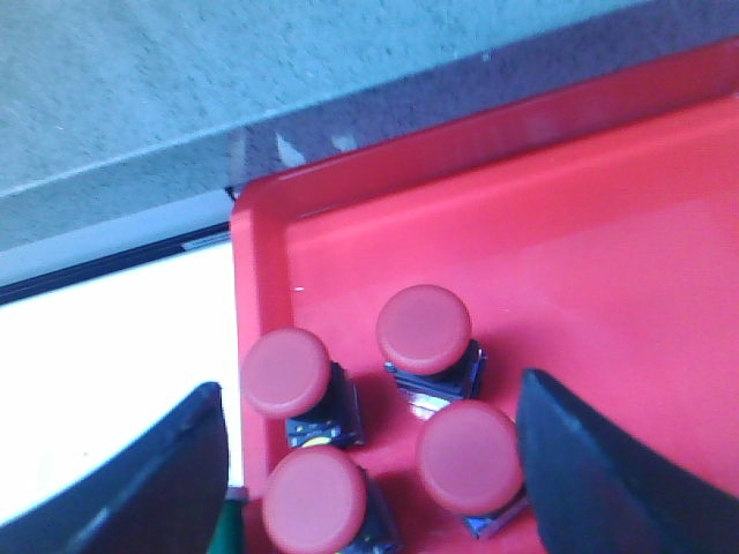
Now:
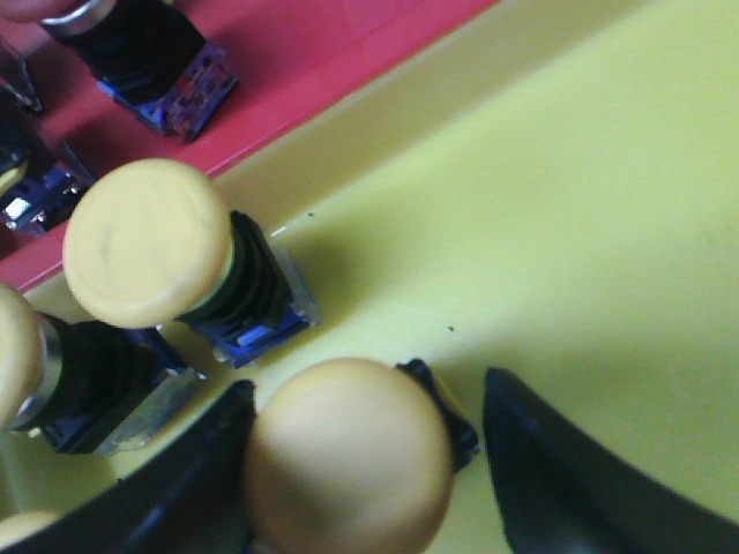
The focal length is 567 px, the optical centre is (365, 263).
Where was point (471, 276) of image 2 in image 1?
out of view
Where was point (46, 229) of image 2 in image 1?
out of view
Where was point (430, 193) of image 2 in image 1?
out of view
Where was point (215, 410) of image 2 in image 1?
on the gripper
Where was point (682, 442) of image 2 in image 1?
out of view
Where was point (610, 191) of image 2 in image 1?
out of view
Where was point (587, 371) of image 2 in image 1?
out of view
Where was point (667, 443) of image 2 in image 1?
out of view
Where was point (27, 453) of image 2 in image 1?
out of view
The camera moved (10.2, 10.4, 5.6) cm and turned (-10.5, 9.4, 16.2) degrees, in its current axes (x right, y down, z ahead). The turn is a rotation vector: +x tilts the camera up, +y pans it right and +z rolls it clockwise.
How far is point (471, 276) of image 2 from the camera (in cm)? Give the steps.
Match in image 1: out of view, so can't triangulate
Depth ≈ 18.3 cm
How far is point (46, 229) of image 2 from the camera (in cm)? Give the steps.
Match in image 1: out of view, so can't triangulate
Depth ≈ 21.0 cm
